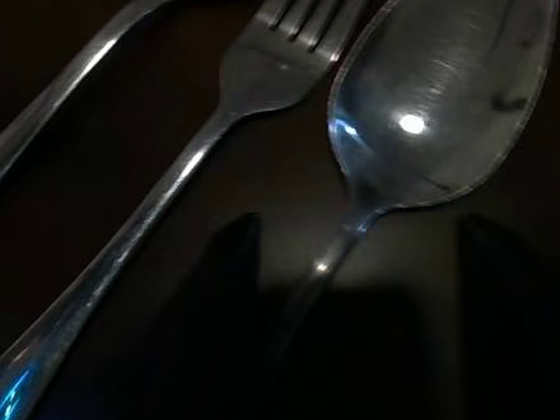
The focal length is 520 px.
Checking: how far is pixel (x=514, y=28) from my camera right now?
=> Estimated at 123 millimeters.
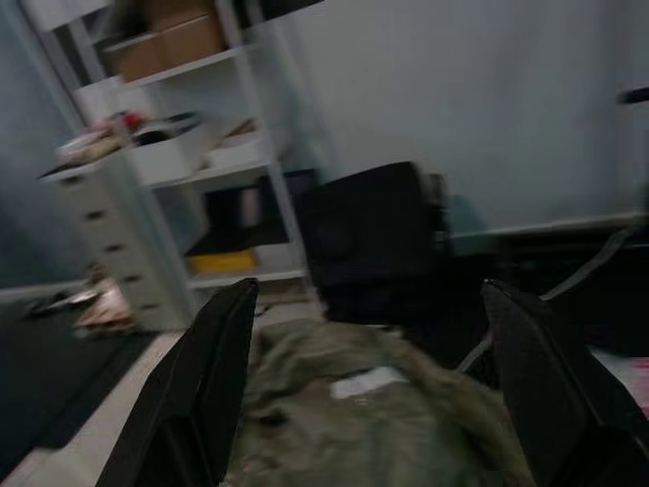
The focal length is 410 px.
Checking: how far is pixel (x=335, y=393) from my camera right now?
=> Estimated at 630 millimeters.
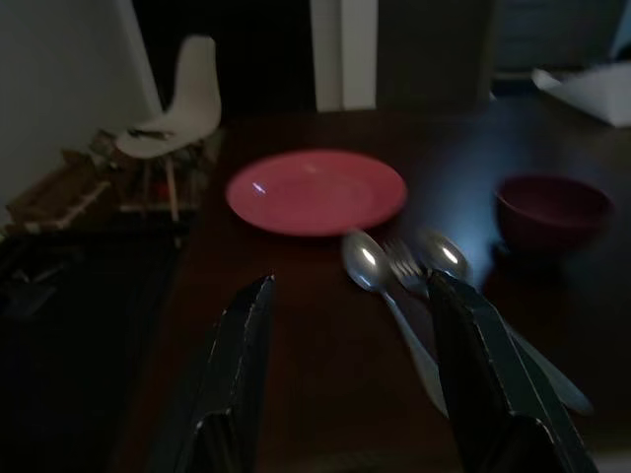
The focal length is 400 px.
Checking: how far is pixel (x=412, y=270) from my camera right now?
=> Estimated at 348 millimeters.
